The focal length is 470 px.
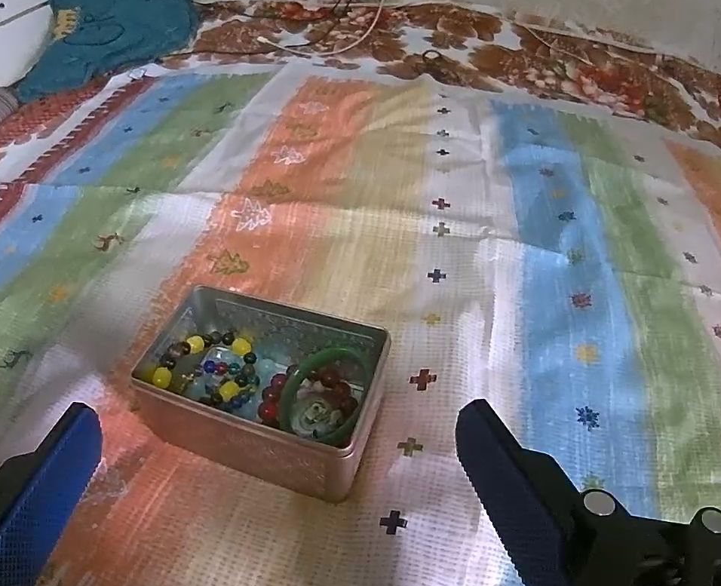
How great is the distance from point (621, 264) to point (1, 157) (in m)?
0.886

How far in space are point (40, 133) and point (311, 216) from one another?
550 mm

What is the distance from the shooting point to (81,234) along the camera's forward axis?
1.411ft

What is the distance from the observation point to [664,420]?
311mm

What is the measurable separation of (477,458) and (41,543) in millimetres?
96

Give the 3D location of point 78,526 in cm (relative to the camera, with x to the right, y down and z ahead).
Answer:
(-16.8, 14.8, 22.1)

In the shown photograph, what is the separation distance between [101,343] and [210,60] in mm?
710

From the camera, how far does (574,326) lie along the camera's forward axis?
374mm

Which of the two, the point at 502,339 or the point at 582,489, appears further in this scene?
the point at 502,339

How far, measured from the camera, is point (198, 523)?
243mm

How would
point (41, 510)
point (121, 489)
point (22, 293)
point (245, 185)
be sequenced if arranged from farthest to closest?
point (245, 185), point (22, 293), point (121, 489), point (41, 510)

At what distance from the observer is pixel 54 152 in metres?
0.568

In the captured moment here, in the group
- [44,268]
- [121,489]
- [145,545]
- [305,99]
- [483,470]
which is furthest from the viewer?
[305,99]

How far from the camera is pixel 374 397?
0.265 metres

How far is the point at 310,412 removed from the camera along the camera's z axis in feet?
1.017

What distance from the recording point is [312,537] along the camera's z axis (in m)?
0.245

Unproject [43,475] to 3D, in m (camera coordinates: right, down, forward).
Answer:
(-0.060, 0.036, 0.069)

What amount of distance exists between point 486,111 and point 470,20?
37.8cm

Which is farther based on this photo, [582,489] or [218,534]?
[582,489]

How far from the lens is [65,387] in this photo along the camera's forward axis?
29.3cm

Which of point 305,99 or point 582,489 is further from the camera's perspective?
point 305,99

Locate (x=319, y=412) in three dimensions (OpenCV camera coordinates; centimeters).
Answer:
(-2.7, 8.2, 31.0)

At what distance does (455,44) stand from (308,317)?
781 mm
